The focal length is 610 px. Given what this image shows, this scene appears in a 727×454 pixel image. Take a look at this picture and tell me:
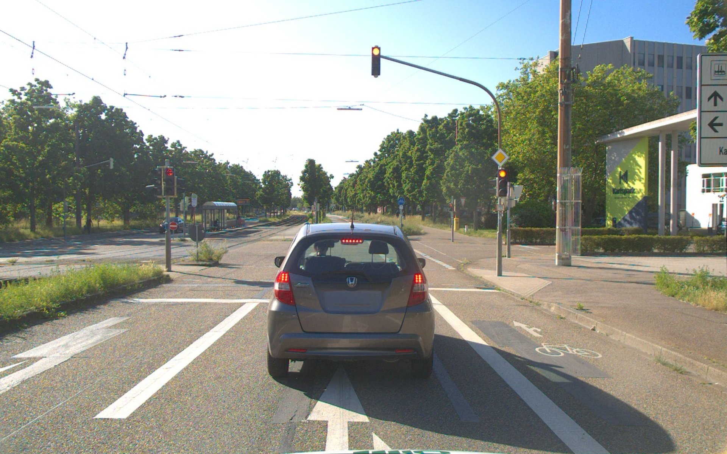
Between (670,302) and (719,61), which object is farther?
(670,302)

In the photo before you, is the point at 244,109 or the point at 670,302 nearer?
the point at 670,302

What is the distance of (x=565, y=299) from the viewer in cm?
1218

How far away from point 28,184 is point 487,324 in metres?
54.2

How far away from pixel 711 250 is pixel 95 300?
1241 inches

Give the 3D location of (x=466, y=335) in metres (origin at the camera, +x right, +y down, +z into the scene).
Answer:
(1.39, 1.53, 8.75)

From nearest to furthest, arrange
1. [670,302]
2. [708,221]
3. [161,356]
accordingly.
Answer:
[161,356], [670,302], [708,221]

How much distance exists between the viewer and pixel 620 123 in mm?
51389

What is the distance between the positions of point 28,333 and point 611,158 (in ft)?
168

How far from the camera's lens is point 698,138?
1028 centimetres

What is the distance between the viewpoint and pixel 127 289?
43.2ft

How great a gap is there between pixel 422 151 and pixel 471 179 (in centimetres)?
2595

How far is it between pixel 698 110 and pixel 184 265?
1681 centimetres

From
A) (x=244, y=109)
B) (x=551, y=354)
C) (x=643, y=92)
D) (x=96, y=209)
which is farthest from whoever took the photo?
(x=96, y=209)

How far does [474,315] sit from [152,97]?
1515cm

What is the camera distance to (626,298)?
12.5 meters

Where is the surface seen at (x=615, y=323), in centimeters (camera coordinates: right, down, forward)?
(373, 144, 927)

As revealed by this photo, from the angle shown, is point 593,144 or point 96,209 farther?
point 96,209

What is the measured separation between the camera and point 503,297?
13479 millimetres

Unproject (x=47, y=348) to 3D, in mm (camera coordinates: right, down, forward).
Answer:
(-3914, 1446, 7425)

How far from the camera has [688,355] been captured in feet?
23.2

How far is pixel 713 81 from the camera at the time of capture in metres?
10.2

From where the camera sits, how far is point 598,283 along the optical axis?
15.8 meters
